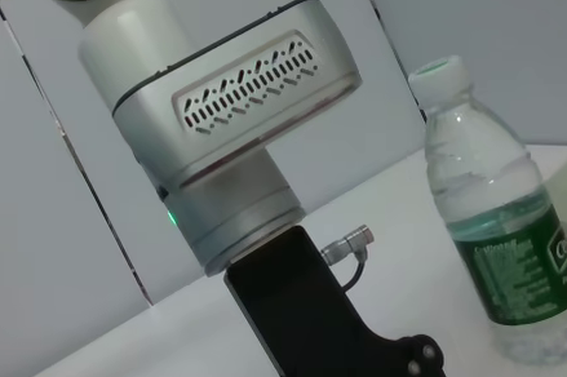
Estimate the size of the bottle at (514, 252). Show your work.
True span ≈ 18.0 cm
Endpoints: (433, 62), (561, 360)
Span in the image = √((561 - 433)² + (360 - 62)²) = 324 px
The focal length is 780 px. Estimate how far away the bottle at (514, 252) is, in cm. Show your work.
Distance = focal length × true span / span in the image = 780 × 18.0 / 324 = 43.3 cm
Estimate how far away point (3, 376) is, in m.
0.830
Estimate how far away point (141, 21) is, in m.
0.367
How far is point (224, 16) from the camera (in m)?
0.910
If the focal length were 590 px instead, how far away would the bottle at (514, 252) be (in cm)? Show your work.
Distance = focal length × true span / span in the image = 590 × 18.0 / 324 = 32.8 cm
